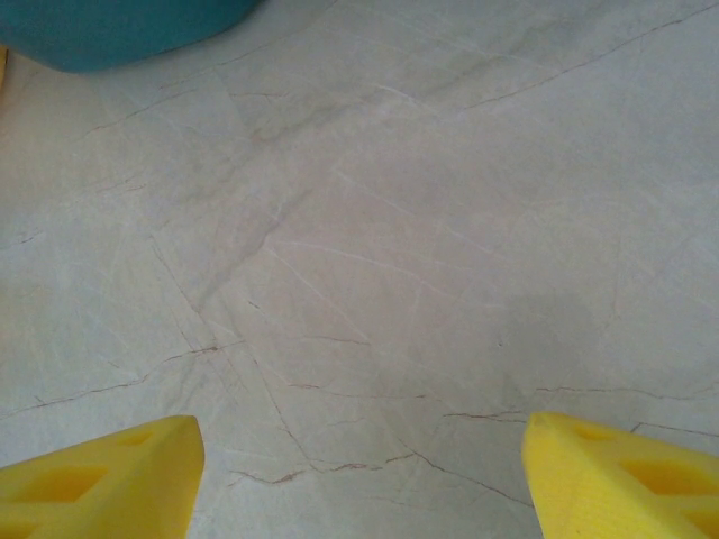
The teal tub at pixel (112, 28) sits 16.4 centimeters from the camera.
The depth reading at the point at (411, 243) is 14.4 centimeters.
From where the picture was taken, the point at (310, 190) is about 16.0 centimeters away.
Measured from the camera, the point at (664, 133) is 12.1 centimeters away.
